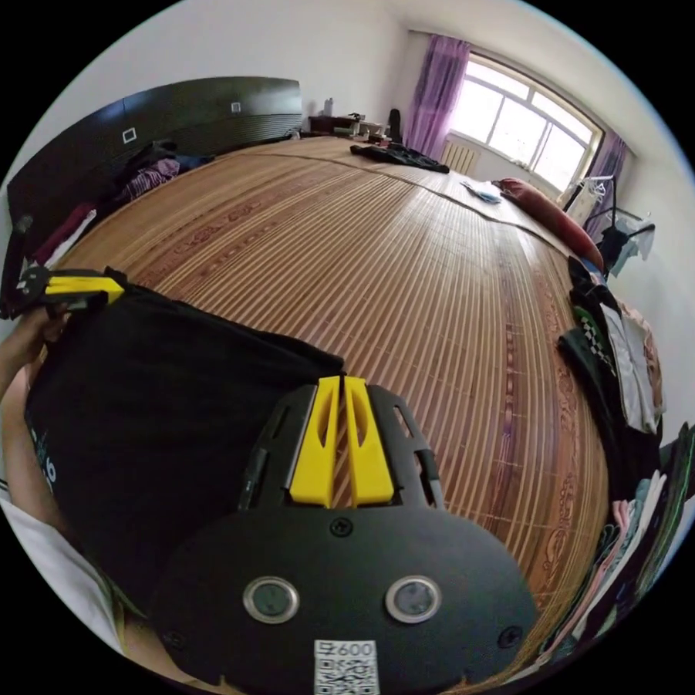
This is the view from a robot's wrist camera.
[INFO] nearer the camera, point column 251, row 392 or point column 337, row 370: point column 251, row 392
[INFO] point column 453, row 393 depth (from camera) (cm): 24.2
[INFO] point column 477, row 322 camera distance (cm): 31.4
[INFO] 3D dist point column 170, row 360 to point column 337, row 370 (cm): 19.2
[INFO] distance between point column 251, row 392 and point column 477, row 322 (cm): 33.5
